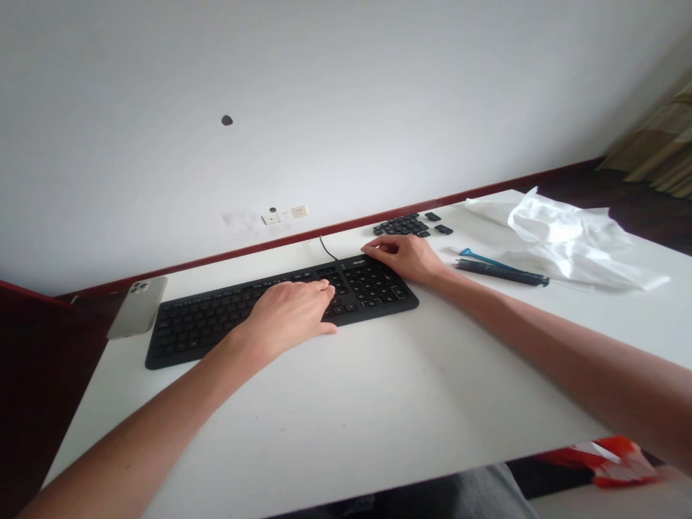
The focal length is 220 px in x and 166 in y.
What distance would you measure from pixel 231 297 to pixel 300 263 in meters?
0.149

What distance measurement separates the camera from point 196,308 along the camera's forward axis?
0.348 metres

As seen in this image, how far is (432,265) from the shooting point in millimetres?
348

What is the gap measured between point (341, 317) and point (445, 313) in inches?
5.56

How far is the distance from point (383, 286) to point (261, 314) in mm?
212

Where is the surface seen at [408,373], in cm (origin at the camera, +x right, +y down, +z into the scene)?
(7.2, 18.1, 28.9)

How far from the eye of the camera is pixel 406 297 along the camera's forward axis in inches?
14.29

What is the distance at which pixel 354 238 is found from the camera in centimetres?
48.4

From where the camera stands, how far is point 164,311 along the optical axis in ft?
1.136

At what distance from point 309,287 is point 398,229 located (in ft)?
0.973

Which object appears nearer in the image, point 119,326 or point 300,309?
point 300,309

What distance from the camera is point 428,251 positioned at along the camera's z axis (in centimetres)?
36.4

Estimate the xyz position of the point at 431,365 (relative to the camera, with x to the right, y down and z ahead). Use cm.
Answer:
(10.0, 16.9, 29.5)

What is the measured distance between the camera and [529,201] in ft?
1.597

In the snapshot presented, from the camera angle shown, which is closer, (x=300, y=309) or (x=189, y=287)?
(x=300, y=309)

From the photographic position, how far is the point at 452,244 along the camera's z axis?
1.478ft

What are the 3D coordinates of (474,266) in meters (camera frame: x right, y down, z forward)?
(0.196, 0.015, 0.397)

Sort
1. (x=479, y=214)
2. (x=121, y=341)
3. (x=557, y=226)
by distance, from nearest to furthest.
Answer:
(x=121, y=341)
(x=557, y=226)
(x=479, y=214)

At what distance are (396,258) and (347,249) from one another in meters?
0.115

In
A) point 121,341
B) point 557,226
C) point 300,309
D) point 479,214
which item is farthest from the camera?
point 479,214

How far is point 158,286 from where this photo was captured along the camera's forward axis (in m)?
0.410

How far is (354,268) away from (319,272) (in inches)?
2.41

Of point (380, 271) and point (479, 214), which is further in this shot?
point (479, 214)
